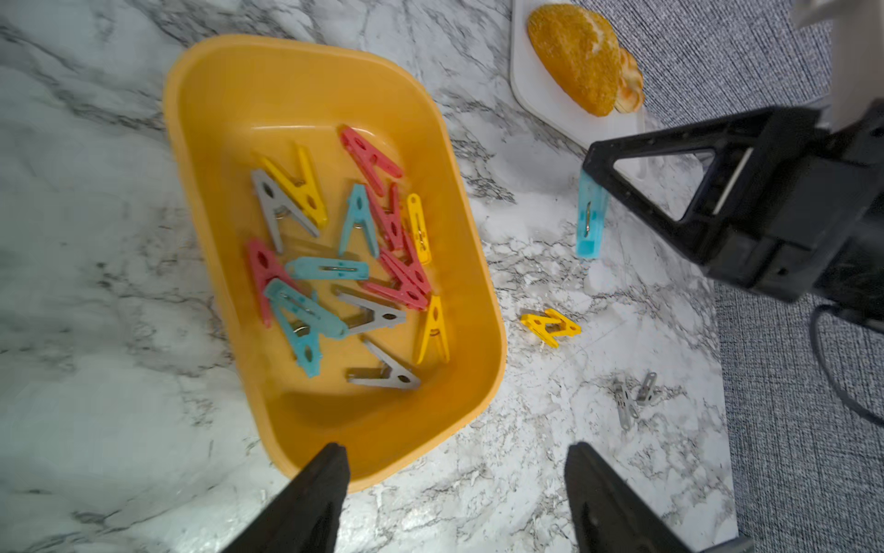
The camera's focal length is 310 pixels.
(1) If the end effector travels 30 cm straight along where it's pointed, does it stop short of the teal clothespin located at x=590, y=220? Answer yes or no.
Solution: no
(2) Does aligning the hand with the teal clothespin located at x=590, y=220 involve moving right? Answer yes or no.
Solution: yes
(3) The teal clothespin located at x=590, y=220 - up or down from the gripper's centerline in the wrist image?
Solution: up
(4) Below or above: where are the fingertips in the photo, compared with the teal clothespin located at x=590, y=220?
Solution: below
